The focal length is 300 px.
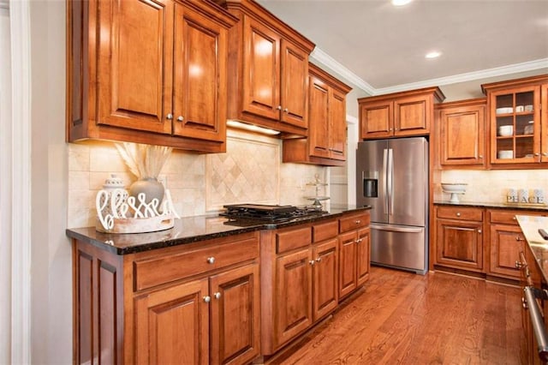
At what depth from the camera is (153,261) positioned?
52.3 inches

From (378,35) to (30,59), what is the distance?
9.66 feet

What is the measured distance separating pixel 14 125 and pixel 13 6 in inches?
22.6

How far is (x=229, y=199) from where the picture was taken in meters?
2.52

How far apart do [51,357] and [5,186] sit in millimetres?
903

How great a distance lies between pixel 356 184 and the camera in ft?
14.4

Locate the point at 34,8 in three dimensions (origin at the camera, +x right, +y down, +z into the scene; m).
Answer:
(-1.19, -0.86, 1.51)

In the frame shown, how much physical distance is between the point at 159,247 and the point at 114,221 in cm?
35

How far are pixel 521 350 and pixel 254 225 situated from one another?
211 centimetres

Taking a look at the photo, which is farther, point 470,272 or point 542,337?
point 470,272

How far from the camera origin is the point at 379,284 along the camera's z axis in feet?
11.6

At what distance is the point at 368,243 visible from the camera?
3258 mm

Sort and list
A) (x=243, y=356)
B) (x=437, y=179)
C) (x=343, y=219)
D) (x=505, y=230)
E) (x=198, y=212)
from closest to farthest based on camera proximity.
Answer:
(x=243, y=356)
(x=198, y=212)
(x=343, y=219)
(x=505, y=230)
(x=437, y=179)

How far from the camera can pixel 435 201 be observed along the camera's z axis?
424 centimetres

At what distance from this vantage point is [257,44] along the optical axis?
223 cm

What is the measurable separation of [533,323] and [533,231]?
121 centimetres

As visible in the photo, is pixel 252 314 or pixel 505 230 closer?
pixel 252 314

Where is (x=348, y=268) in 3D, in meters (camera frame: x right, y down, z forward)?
(0.70, 0.80, 2.83)

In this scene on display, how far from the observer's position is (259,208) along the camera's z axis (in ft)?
7.11

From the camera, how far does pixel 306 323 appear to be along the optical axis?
2229 mm

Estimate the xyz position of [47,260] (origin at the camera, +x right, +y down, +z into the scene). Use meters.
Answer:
(-1.15, 0.40, 1.54)

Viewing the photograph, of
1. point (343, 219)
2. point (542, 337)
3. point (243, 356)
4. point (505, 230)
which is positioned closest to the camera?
point (542, 337)

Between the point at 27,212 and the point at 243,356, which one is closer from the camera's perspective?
the point at 27,212
